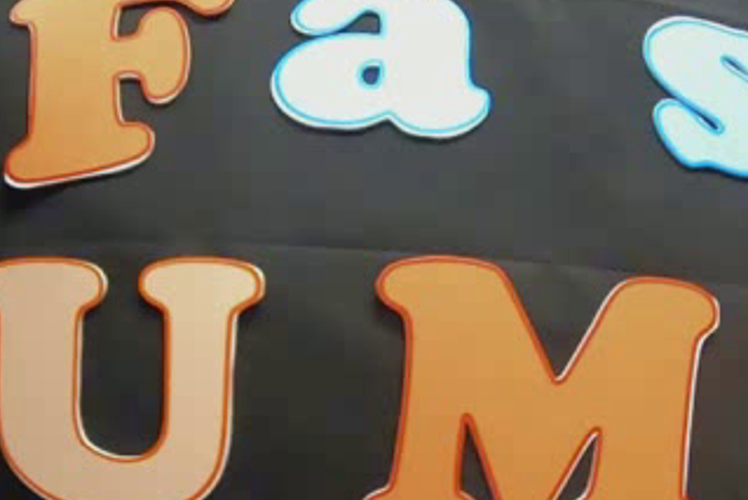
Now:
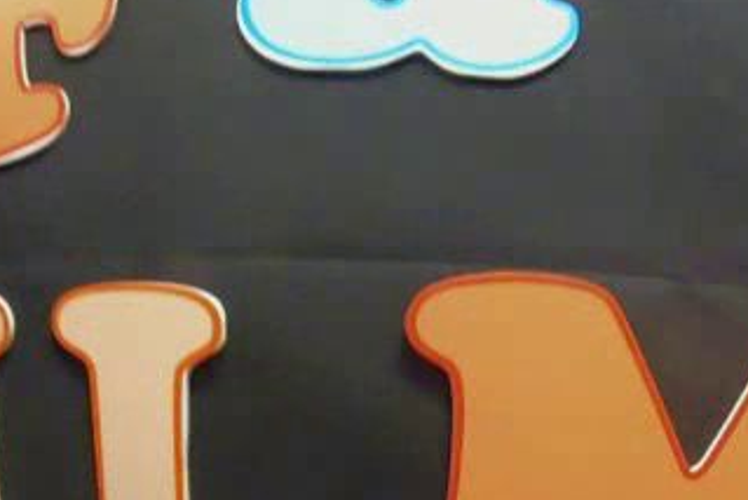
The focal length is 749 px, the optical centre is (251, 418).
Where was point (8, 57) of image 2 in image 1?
[107, 98]
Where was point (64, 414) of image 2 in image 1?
[141, 346]
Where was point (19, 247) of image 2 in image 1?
[107, 231]
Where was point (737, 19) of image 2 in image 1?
[595, 97]
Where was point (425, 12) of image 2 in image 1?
[393, 93]
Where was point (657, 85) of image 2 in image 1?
[539, 144]
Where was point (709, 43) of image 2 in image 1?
[577, 115]
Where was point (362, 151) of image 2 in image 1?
[349, 181]
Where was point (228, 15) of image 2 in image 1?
[265, 85]
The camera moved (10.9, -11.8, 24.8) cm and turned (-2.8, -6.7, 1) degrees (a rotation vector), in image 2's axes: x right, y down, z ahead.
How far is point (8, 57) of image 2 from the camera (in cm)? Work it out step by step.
In image 1: (107, 98)
Lens distortion: too large to triangulate
Depth by eye ≈ 52.0 cm
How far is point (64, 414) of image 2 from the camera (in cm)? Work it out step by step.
In image 1: (141, 346)
Lens distortion: too large to triangulate
Depth by eye ≈ 53.3 cm
